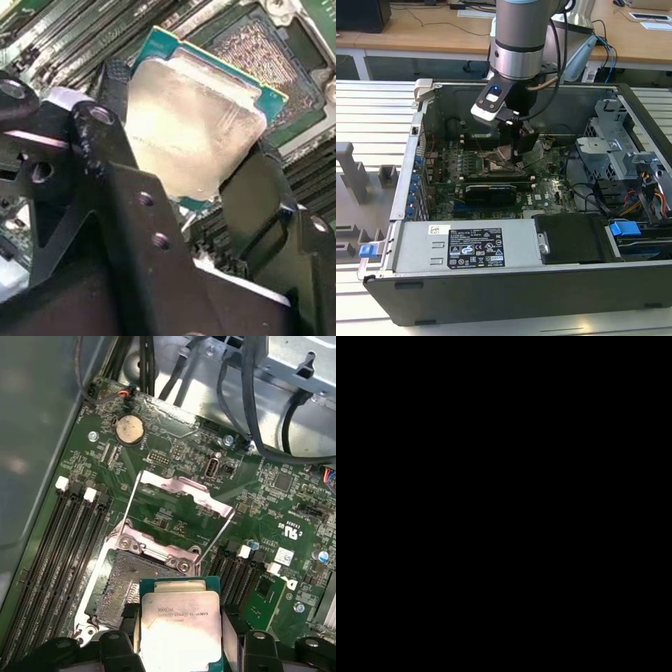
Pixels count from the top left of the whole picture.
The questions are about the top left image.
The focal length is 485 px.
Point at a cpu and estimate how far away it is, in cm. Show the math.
Pixel: (195, 113)
Edges: (128, 92), (245, 155)
Apparent size = sqrt((245 - 128)^2 + (155 - 92)^2) = 133 px
Physical size ≈ 4.0 cm
Depth = focal length * physical size / apparent size = 485 * 4.0 / 133 = 14.6 cm
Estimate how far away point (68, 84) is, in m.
0.202
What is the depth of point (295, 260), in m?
0.105
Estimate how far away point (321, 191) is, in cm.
22.5
